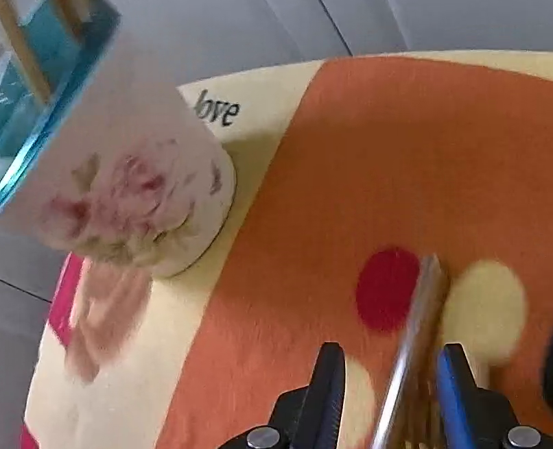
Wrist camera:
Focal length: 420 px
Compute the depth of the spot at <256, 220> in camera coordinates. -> About 8.5 in.
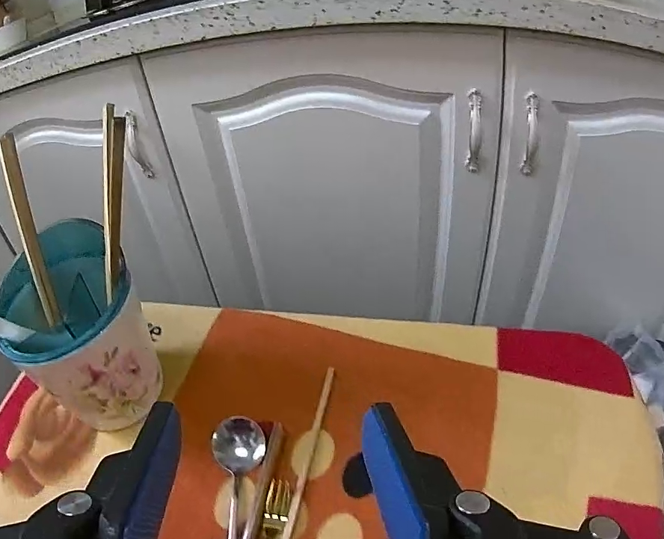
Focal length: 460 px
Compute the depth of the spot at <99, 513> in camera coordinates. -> About 2.7 in.
